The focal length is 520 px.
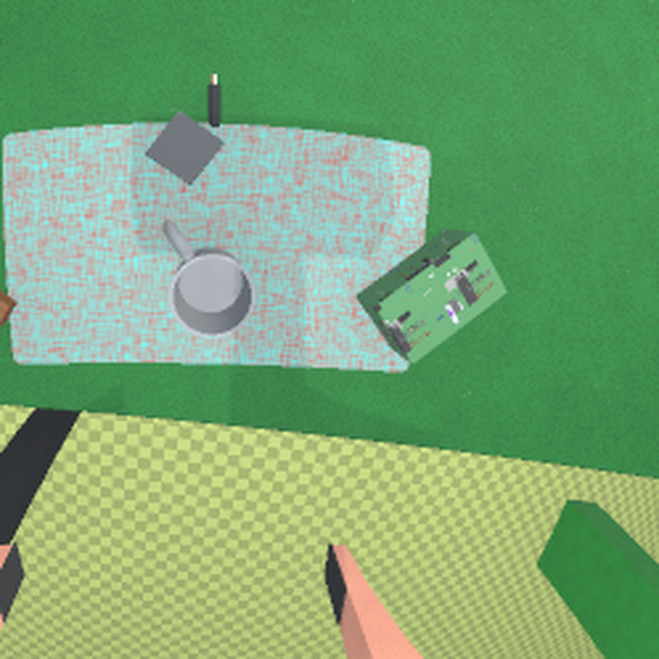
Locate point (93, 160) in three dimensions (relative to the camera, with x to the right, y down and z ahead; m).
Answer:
(-0.205, -0.168, 0.432)

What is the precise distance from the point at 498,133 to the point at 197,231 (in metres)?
0.330

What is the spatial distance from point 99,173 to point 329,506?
1432 mm

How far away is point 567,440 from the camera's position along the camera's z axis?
2.048ft

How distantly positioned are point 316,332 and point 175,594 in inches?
59.60

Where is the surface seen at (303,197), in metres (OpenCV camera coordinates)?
(-0.021, -0.126, 0.485)

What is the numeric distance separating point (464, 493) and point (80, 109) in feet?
5.595

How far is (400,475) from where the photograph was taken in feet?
5.504

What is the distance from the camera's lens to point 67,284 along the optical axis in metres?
0.448

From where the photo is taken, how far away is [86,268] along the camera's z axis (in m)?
0.450

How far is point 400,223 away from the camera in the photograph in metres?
0.513

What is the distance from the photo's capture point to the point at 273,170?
0.474 metres

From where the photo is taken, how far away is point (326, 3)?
45.0 cm

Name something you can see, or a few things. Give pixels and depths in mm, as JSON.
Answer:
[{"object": "tile", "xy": [183, 146], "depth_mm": 443}, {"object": "plug", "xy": [213, 101], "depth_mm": 437}, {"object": "box", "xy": [432, 292], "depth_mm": 468}, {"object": "mug", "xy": [207, 289], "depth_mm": 479}]

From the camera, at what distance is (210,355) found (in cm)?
49.7
